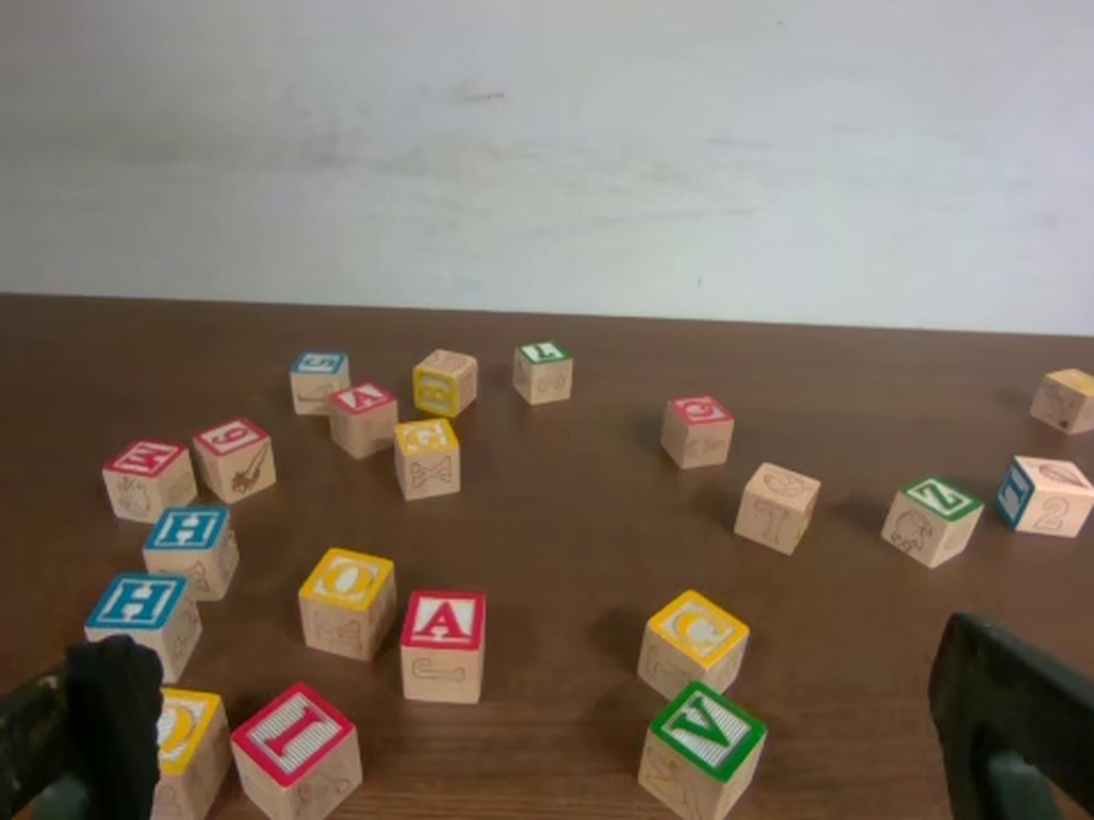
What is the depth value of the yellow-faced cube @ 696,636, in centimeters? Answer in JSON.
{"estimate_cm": 28.6}
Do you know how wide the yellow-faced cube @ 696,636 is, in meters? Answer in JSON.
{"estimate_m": 0.040}
